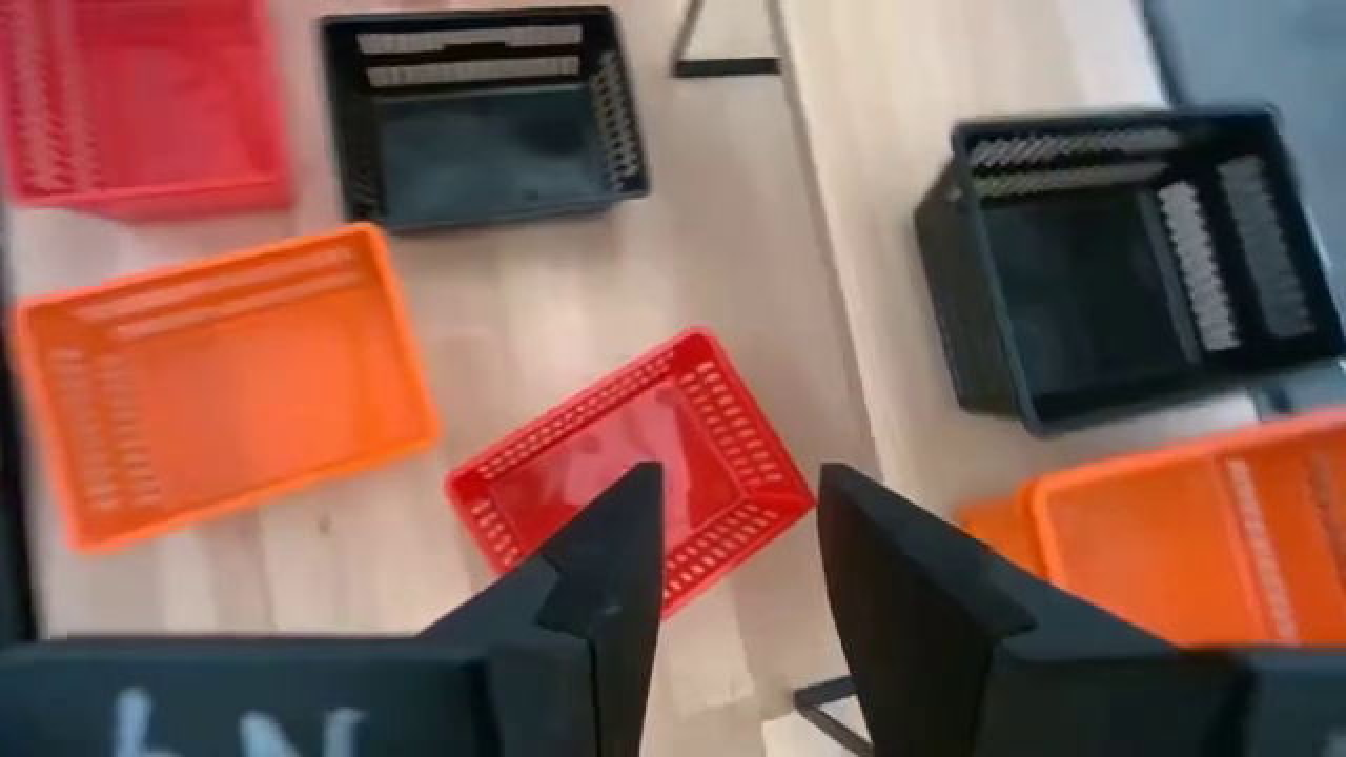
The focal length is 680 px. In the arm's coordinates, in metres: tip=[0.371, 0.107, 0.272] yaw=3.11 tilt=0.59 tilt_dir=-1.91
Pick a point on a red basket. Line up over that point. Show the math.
Red basket: pixel (669, 411)
Going straight down, the gripper lands at: (591, 510)
Gap right in the picture ≈ 0.044 m
Gap up in the picture ≈ 0.057 m
Picture right, in the arm's axes = (cos(yaw), sin(yaw)) = (cos(3.11), sin(3.11)) = (-1.000, 0.032)
Picture up, in the arm's axes = (-sin(yaw), cos(yaw)) = (-0.032, -1.000)
Move = gap right · picture right + gap up · picture up = 0.044 · (-1.000, 0.032) + 0.057 · (-0.032, -1.000) = (-0.046, -0.056) m
Target = tip + move = (0.371, 0.107) + (-0.046, -0.056) = (0.325, 0.051) m
Length of the move = √((-0.046)² + (-0.056)²) = 0.072 m
Already lined up (within 0.02 m)? 0.072 ≥ 0.02, so no
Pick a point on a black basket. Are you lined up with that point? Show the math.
Black basket: pixel (484, 106)
Going straight down, the gripper lands at: (591, 510)
Gap right in the picture ≈ -0.070 m
Gap up in the picture ≈ 0.237 m
Picture right, in the arm's axes = (cos(yaw), sin(yaw)) = (cos(3.11), sin(3.11)) = (-1.000, 0.032)
Picture up, in the arm's axes = (-sin(yaw), cos(yaw)) = (-0.032, -1.000)
Move = gap right · picture right + gap up · picture up = -0.070 · (-1.000, 0.032) + 0.237 · (-0.032, -1.000) = (0.062, -0.239) m
Target = tip + move = (0.371, 0.107) + (0.062, -0.239) = (0.433, -0.132) m
Length of the move = √(0.062² + (-0.239)²) = 0.247 m
Lined up (within 0.02 m)? 0.247 ≥ 0.02, so no
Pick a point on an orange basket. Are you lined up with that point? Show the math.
Orange basket: pixel (221, 371)
Going straight down, the gripper lands at: (591, 510)
Gap right in the picture ≈ -0.192 m
Gap up in the picture ≈ 0.070 m
Picture right, in the arm's axes = (cos(yaw), sin(yaw)) = (cos(3.11), sin(3.11)) = (-1.000, 0.032)
Picture up, in the arm's axes = (-sin(yaw), cos(yaw)) = (-0.032, -1.000)
Move = gap right · picture right + gap up · picture up = -0.192 · (-1.000, 0.032) + 0.070 · (-0.032, -1.000) = (0.190, -0.076) m
Target = tip + move = (0.371, 0.107) + (0.190, -0.076) = (0.561, 0.031) m
Length of the move = √(0.190² + (-0.076)²) = 0.205 m
Lined up (within 0.02 m)? 0.205 ≥ 0.02, so no
